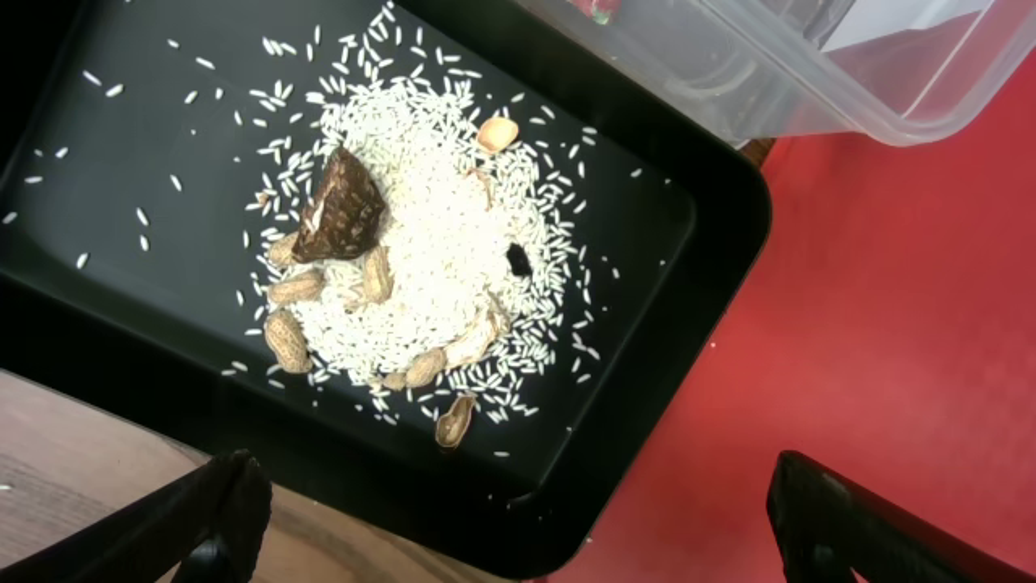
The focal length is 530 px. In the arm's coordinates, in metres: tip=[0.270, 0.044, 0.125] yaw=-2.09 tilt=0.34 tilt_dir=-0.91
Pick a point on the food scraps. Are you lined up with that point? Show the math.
Food scraps: at (407, 276)
Spot straight below the gripper: (477, 329)
Error right in the image ≈ -0.029 m
Error up in the image ≈ 0.023 m
Image right, in the arm's axes = (cos(yaw), sin(yaw)) = (cos(-2.09), sin(-2.09)) = (-0.496, -0.868)
Image up, in the arm's axes = (-sin(yaw), cos(yaw)) = (0.868, -0.496)
Move = error right * image right + error up * image up = -0.029 * (-0.496, -0.868) + 0.023 * (0.868, -0.496) = (0.034, 0.014) m
Target = tip + move = (0.270, 0.044) + (0.034, 0.014) = (0.304, 0.058) m
Distance to move = sqrt(0.034^2 + 0.014^2) = 0.037 m
Lined up (within 0.02 m)? 0.037 >= 0.02, so no
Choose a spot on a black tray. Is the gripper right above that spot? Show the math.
Black tray: at (131, 195)
Spot straight below the gripper: (477, 329)
Error right in the image ≈ -0.134 m
Error up in the image ≈ 0.055 m
Image right, in the arm's axes = (cos(yaw), sin(yaw)) = (cos(-2.09), sin(-2.09)) = (-0.496, -0.868)
Image up, in the arm's axes = (-sin(yaw), cos(yaw)) = (0.868, -0.496)
Move = error right * image right + error up * image up = -0.134 * (-0.496, -0.868) + 0.055 * (0.868, -0.496) = (0.114, 0.089) m
Target = tip + move = (0.270, 0.044) + (0.114, 0.089) = (0.384, 0.133) m
Distance to move = sqrt(0.114^2 + 0.089^2) = 0.145 m
Lined up (within 0.02 m)? 0.145 >= 0.02, so no
